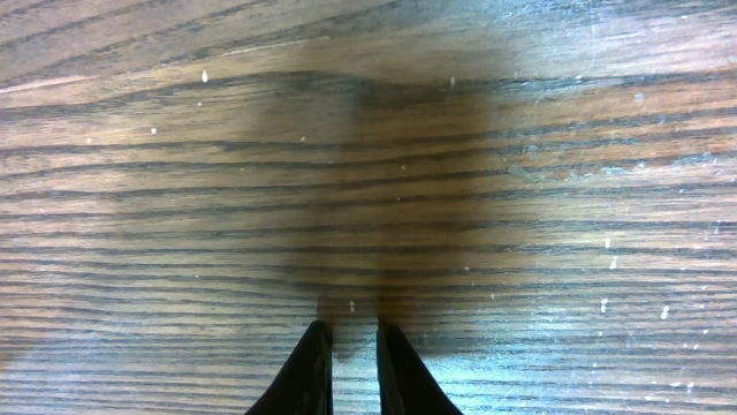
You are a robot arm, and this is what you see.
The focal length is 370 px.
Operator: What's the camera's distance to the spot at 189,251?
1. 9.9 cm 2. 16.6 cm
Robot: 1
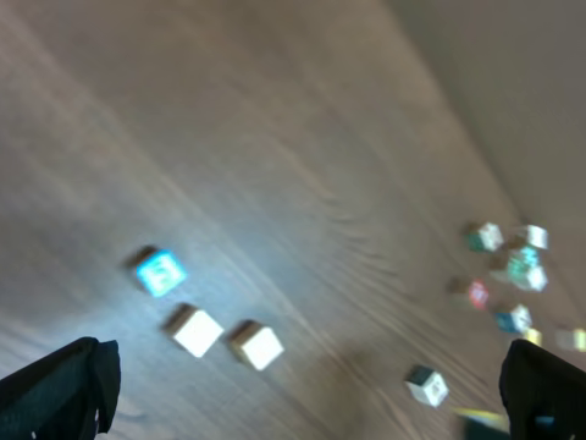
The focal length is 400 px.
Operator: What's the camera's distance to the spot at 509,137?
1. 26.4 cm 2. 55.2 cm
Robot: 2
